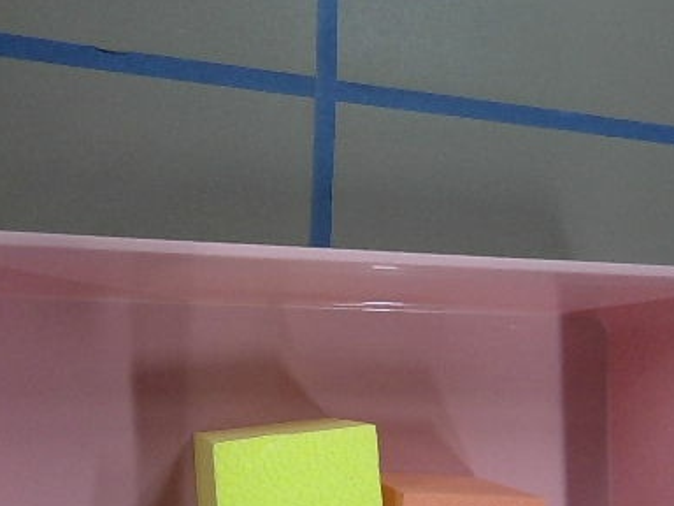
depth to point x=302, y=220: 35.7 centimetres.
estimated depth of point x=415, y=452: 33.6 centimetres.
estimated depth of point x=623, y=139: 39.4 centimetres.
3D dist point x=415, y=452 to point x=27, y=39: 23.7 centimetres.
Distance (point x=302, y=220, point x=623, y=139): 16.3 centimetres.
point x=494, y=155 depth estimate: 38.3 centimetres.
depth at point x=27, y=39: 34.7 centimetres.
